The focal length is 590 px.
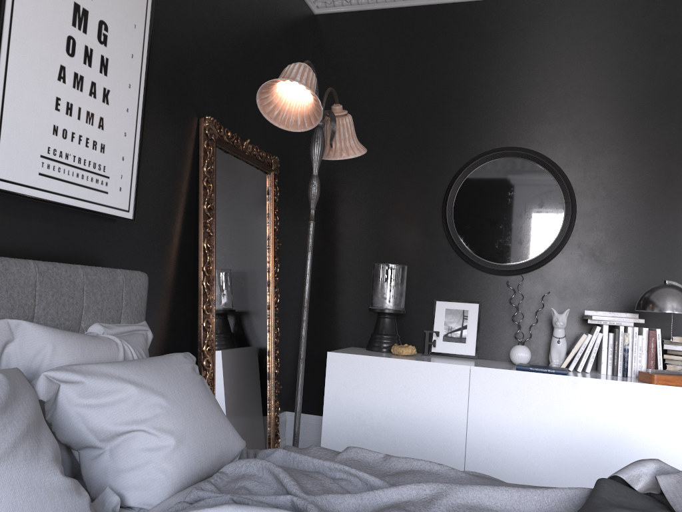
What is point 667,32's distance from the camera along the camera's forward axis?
4.00 metres

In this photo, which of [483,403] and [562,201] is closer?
[483,403]

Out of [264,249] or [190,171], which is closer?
[190,171]

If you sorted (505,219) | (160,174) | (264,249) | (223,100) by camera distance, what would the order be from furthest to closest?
(505,219), (264,249), (223,100), (160,174)

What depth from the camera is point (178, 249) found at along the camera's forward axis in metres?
3.13

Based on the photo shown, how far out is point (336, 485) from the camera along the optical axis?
1.72m

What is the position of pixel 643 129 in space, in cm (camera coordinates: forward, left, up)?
(400, -205, 94)

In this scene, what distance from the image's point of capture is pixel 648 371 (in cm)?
338

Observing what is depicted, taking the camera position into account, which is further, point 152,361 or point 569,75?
point 569,75

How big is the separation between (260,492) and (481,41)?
379 cm

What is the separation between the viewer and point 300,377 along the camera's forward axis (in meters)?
3.07

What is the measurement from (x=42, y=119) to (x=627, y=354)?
11.0 ft

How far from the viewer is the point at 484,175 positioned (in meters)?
4.27

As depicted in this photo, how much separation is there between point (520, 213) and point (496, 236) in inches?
9.0

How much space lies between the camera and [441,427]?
3627 mm

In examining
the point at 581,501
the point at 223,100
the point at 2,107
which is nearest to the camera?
the point at 581,501

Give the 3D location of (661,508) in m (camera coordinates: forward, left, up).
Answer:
(1.73, -0.93, -0.70)

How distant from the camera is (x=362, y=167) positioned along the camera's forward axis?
4.59 metres

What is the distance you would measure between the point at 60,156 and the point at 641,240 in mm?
3529

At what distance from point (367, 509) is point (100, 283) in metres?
1.41

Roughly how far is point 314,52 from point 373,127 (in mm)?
830

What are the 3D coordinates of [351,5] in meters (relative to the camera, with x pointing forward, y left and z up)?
(4.69, -0.09, 2.08)

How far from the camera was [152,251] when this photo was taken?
9.55 feet
